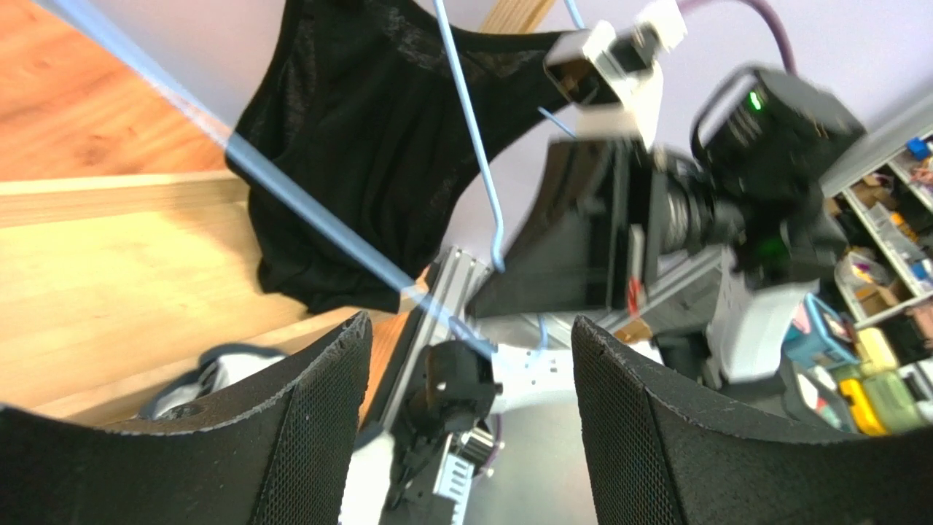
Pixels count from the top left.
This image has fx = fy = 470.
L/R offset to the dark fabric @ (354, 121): Left 4.5 inches.
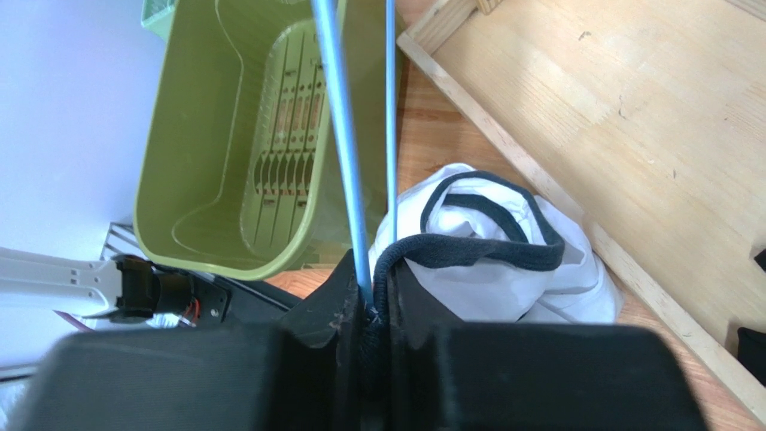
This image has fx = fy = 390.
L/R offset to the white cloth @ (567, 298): Right 6.1 inches.
